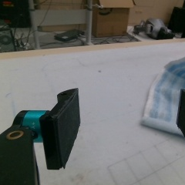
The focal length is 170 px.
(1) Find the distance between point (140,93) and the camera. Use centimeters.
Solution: 25.9
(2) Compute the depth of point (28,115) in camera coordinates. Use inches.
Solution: 3.3
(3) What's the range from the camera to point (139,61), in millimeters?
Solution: 356
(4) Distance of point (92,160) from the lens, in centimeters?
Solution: 16.5
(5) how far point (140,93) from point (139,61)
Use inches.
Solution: 4.8
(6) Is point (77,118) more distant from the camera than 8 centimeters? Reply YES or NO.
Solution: YES
